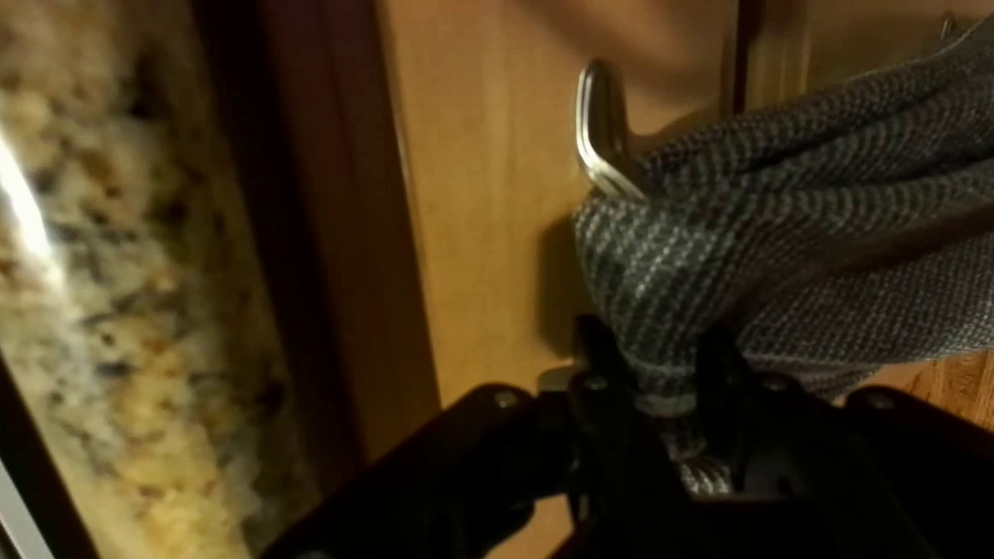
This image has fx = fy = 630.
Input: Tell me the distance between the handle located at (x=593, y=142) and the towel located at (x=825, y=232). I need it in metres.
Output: About 0.062 metres.
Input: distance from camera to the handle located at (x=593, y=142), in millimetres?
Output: About 155 millimetres.
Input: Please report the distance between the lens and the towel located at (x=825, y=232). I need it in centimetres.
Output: About 15.5 centimetres.
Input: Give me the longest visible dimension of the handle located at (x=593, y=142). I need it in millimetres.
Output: About 32 millimetres.
